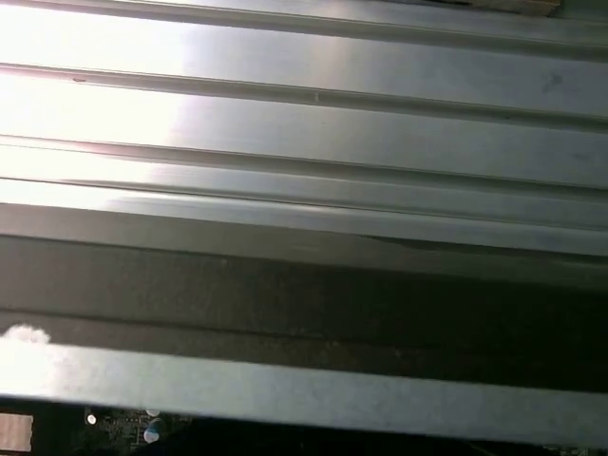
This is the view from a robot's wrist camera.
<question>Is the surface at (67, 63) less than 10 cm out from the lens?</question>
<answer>Nope</answer>
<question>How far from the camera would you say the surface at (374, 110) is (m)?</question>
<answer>0.218 m</answer>
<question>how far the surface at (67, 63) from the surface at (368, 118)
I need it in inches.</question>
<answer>6.9 in</answer>
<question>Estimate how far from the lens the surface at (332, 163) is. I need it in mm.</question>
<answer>221 mm</answer>
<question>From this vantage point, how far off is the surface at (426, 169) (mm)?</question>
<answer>220 mm</answer>
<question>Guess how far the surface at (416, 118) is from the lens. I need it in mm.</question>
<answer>218 mm</answer>
